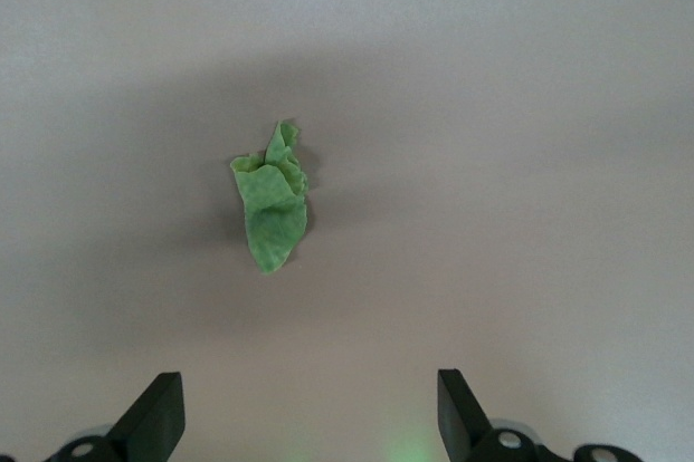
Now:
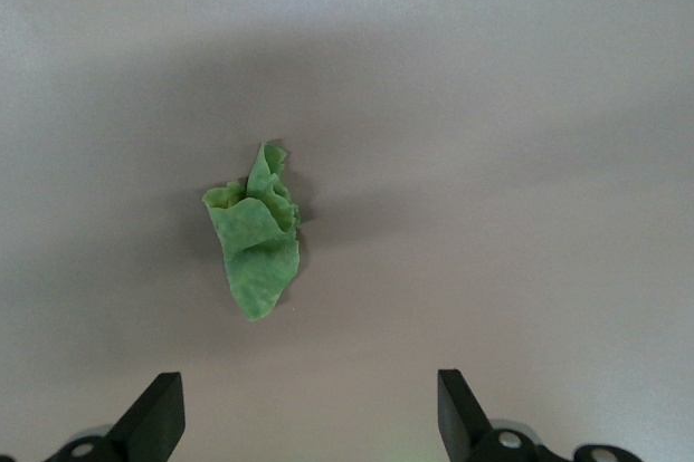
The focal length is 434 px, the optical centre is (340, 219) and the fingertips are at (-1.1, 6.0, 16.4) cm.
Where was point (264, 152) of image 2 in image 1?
[280, 129]
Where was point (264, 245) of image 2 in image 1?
[278, 207]
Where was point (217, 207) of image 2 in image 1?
[242, 171]
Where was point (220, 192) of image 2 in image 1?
[244, 160]
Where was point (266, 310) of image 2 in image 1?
[278, 265]
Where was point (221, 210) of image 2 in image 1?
[245, 173]
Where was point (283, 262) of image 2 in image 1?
[293, 223]
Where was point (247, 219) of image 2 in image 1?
[265, 182]
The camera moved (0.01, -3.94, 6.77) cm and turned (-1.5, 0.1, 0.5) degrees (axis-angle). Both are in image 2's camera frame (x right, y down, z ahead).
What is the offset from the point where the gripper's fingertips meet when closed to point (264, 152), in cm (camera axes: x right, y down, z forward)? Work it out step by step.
Match in image 1: (280, 129)
Lens distortion: small
Without the rotation = (280, 129) rotated by (1.5, -0.1, -0.5) degrees = (278, 118)
Disparity in y = 118 - 152 = -34 px
Pixels from centre = 118 - 219 = -101 px
Depth = (focal length * move down - pixels from centre * move ahead) / disparity = (434 * (-3.94) - (-101) * 6.77) / (-34) = (-1709.96 - (-683.77)) / (-34) = -1026.19 / (-34) = 30.2 cm
Right of the camera = (x - centre x) * depth / focal length = (264 - 340) * 30.2 / 434 = -5.3 cm
Down from the camera = (y - centre y) * depth / focal length = (152 - 219) * 30.2 / 434 = -4.7 cm
Offset = (right, down, depth) - fingertips = (-5.3, -4.7, 30.2) - (-1.1, 6.0, 16.4) = (-4.2, -10.7, 13.8) cm
If I closed now, would that point be between the fingertips? no
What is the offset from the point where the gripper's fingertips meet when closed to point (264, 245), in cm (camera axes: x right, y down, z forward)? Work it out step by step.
Match in image 1: (278, 207)
Lens distortion: small
Without the rotation = (278, 207) rotated by (1.5, -0.1, -0.5) degrees = (277, 196)
Disparity in y = 196 - 245 = -49 px
Pixels from centre = 196 - 219 = -23 px
Depth = (focal length * move down - pixels from centre * move ahead) / disparity = (434 * (-3.94) - (-23) * 6.77) / (-49) = (-1709.96 - (-155.71)) / (-49) = -1554.25 / (-49) = 31.7 cm
Right of the camera = (x - centre x) * depth / focal length = (264 - 340) * 31.7 / 434 = -5.6 cm
Down from the camera = (y - centre y) * depth / focal length = (245 - 219) * 31.7 / 434 = 1.9 cm
Offset = (right, down, depth) - fingertips = (-5.6, 1.9, 31.7) - (-1.1, 6.0, 16.4) = (-4.5, -4.1, 15.3) cm
If I closed now, would that point be between the fingertips? no
